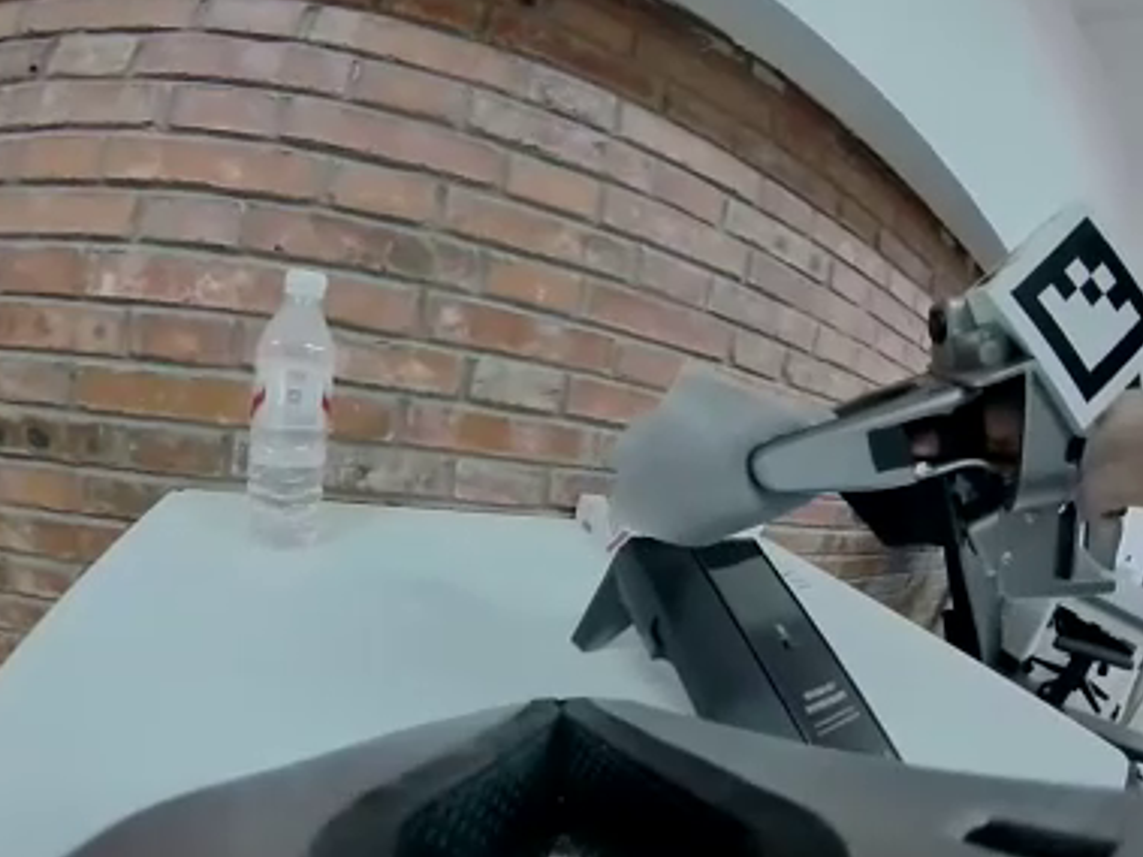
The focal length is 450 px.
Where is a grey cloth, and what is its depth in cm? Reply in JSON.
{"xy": [683, 484], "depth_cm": 24.2}
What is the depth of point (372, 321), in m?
0.444
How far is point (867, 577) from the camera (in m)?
0.966
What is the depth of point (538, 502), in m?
0.577
